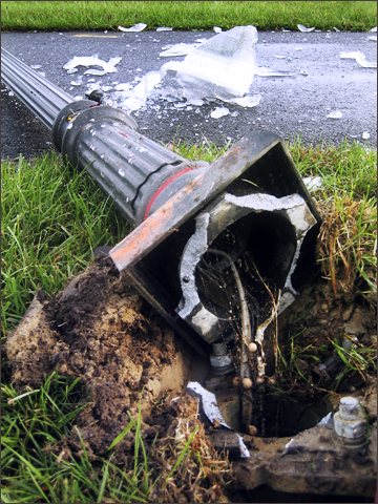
**Question:** Is the bolt nut at (351, 422) small enough across to fit a 10 centimetres opening?
**Answer:** yes

**Question:** real length of the bolt nut at (351, 422)? Roughly is fine. Answer in a sentence.
**Answer:** Taking its longest dimension, the bolt nut at (351, 422) measures about 7 centimetres.

